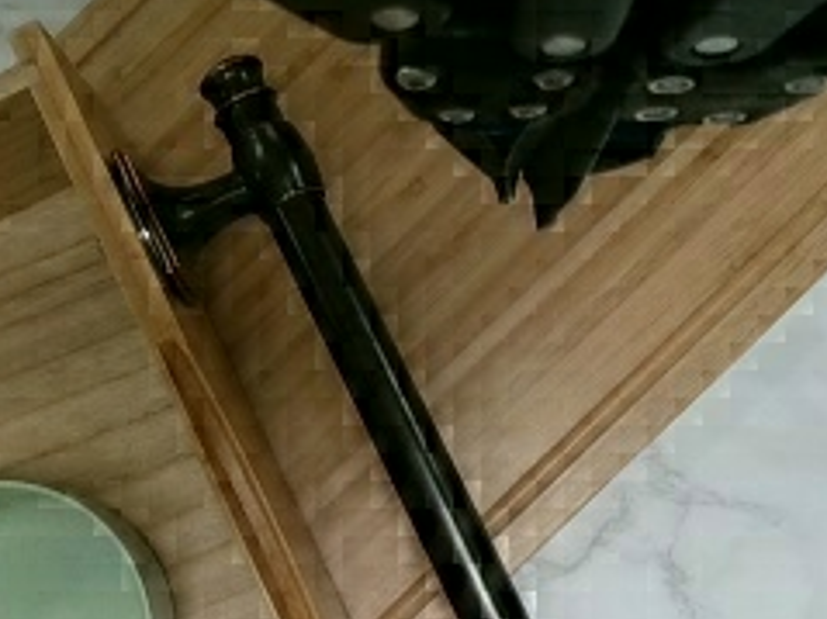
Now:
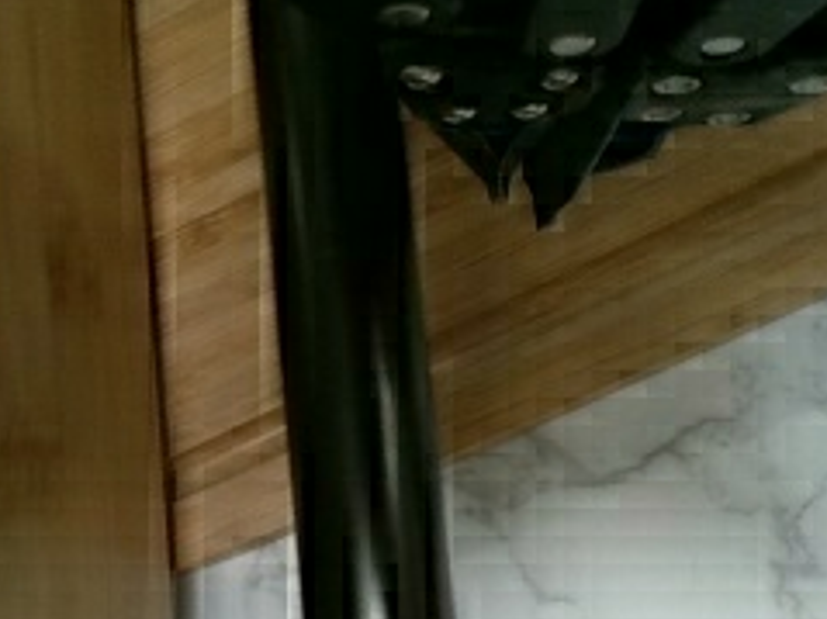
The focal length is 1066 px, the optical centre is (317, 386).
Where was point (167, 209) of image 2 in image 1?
[305, 510]
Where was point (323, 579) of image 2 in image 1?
out of view
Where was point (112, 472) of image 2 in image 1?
out of view
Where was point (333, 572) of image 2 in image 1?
out of view
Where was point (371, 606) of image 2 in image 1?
out of view
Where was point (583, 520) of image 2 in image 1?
[569, 593]
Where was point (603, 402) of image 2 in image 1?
[558, 530]
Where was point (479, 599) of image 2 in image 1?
out of view
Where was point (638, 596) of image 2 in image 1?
out of view
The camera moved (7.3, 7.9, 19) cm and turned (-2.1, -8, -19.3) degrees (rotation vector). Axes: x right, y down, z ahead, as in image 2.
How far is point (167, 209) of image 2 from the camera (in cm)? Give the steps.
In image 1: (305, 510)
Lens distortion: small
With the camera's turn undone = (305, 510) rotated by (2.1, 8, 19.3) degrees = (417, 486)
Shift in y = 486 - 209 = 277 px
Pixels from centre = 486 - 386 = 100 px
Depth = (focal length × move down - pixels from centre × move ahead) / shift = (1066 × 7.9 - 100 × 19) / 277 = (8421.4 - 1900) / 277 = 6521.4 / 277 = 23.5 cm
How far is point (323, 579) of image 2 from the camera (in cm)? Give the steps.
In image 1: out of view, so can't triangulate
Depth ≈ 14.6 cm
